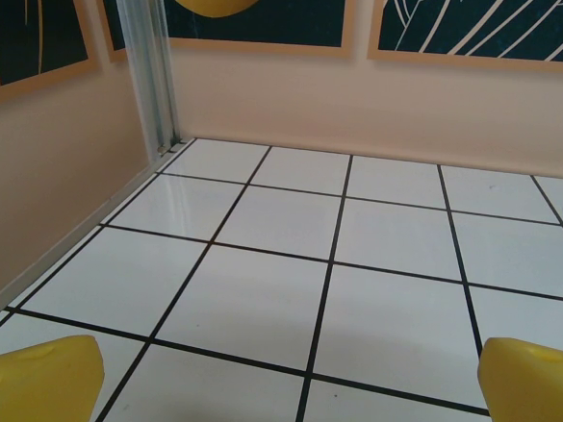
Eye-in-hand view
closest between the spot at pixel (384, 78) and the spot at pixel (134, 404) ... The spot at pixel (134, 404)
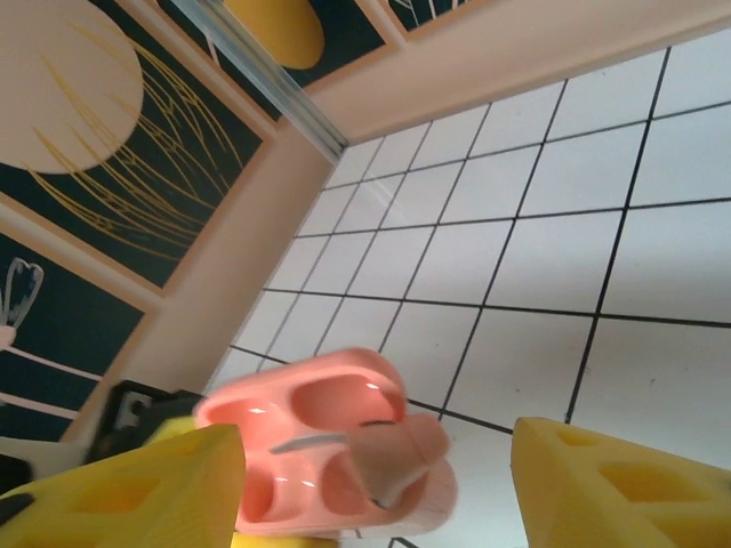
closest between the spot at pixel (183, 73) and the spot at pixel (585, 263) ... The spot at pixel (585, 263)
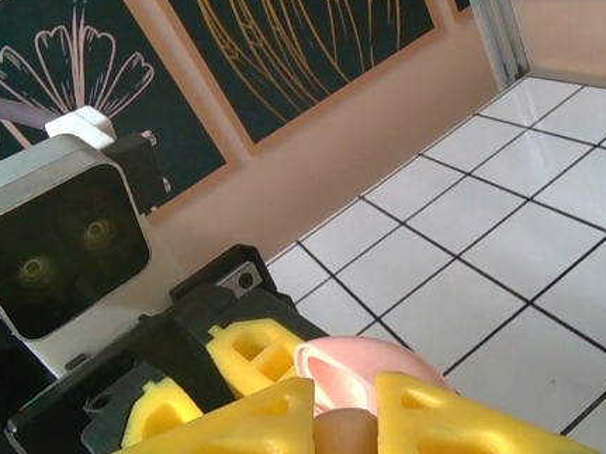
closest between the spot at pixel (49, 37) and the spot at pixel (290, 366) ... The spot at pixel (290, 366)
